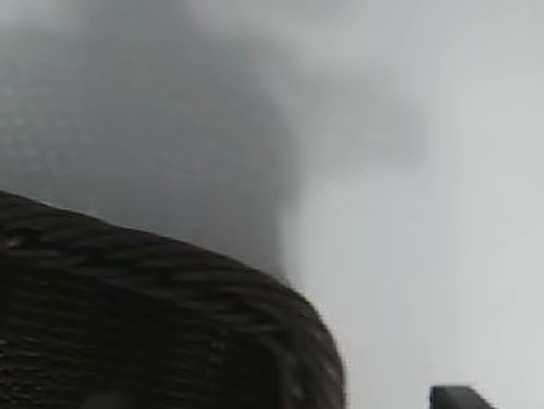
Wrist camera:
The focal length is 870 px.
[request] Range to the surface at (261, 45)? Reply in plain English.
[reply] Its depth is about 33.0 cm.
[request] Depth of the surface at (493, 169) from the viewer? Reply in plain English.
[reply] I'd say 30.6 cm.
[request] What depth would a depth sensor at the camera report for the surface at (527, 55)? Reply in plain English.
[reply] Close to 30.6 cm.
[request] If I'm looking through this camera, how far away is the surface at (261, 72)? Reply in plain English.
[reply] Maybe 32.9 cm.
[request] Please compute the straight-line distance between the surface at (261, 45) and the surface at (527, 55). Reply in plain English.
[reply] ~9.6 cm
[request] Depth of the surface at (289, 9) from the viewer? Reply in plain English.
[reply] Approximately 32.8 cm.
